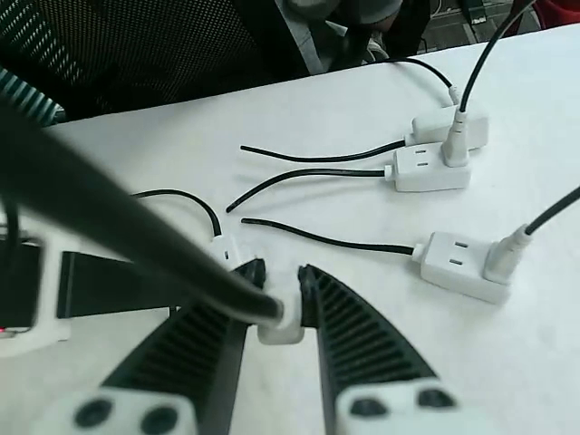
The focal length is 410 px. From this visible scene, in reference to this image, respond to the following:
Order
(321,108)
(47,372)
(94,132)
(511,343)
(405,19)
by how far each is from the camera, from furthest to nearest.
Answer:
(405,19), (94,132), (321,108), (47,372), (511,343)

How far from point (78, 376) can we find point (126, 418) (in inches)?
9.50

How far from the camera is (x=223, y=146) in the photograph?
0.36 meters

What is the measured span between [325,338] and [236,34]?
39.7cm

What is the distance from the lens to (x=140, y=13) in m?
0.40

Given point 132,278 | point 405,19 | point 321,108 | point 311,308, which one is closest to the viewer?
point 311,308

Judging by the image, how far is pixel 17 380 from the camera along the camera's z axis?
0.28 meters

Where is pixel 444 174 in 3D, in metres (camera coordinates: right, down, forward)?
(0.096, -0.029, 0.270)

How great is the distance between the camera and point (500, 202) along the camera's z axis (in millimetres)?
266

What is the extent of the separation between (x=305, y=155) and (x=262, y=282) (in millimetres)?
223

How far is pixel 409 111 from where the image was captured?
332mm

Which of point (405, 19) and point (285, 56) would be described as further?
point (405, 19)

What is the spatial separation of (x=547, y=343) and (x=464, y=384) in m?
0.05

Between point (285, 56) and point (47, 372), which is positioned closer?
point (47, 372)

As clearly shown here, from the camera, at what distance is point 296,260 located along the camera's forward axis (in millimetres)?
280

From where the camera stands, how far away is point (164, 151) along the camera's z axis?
1.245 ft

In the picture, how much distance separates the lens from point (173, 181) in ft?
1.16

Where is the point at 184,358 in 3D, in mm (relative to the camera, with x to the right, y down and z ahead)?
(-25, 30, 89)

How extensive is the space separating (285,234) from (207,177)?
98 mm

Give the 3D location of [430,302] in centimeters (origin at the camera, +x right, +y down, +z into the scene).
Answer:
(7.8, 5.0, 24.1)

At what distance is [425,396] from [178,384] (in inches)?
1.89

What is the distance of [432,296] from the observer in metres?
0.24

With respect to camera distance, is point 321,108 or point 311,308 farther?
point 321,108
